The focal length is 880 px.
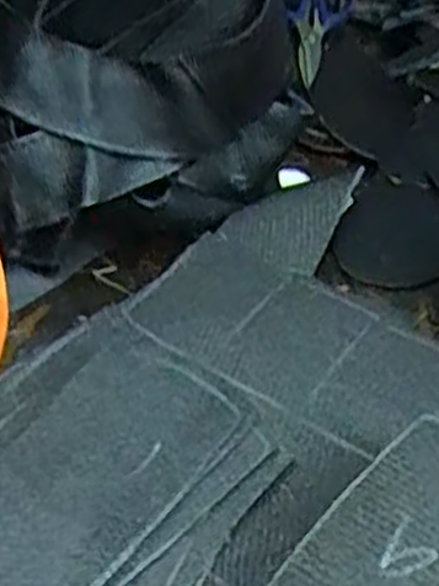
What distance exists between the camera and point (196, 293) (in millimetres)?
531

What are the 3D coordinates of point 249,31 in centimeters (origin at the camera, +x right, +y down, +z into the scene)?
(1.7, -15.1, 53.1)

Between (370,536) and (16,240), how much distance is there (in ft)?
0.95

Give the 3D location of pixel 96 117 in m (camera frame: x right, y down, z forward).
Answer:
(-0.072, -0.102, 0.527)

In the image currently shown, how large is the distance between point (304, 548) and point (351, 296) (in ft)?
0.74

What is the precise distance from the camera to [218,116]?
0.56m

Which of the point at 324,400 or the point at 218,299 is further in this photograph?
the point at 218,299

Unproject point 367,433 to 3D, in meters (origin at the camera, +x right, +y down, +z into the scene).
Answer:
(0.077, 0.074, 0.460)

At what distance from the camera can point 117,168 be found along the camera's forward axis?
0.54 metres

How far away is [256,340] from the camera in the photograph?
1.666 ft

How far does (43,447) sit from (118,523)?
0.05m

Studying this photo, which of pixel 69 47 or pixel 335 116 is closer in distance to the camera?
pixel 69 47

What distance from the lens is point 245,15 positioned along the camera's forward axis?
1.742ft

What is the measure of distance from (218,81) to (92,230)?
0.380 ft

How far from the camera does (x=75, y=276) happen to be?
1.840ft

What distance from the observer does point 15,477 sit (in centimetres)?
37.4

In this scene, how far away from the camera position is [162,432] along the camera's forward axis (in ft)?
1.34

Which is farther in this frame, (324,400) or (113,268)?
(113,268)

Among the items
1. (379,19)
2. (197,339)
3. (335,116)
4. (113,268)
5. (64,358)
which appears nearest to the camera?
(64,358)

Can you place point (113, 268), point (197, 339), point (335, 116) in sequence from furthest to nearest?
point (335, 116) → point (113, 268) → point (197, 339)

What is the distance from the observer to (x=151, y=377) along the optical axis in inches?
16.86

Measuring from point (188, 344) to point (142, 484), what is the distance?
0.13m

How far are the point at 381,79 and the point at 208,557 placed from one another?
51.0 cm
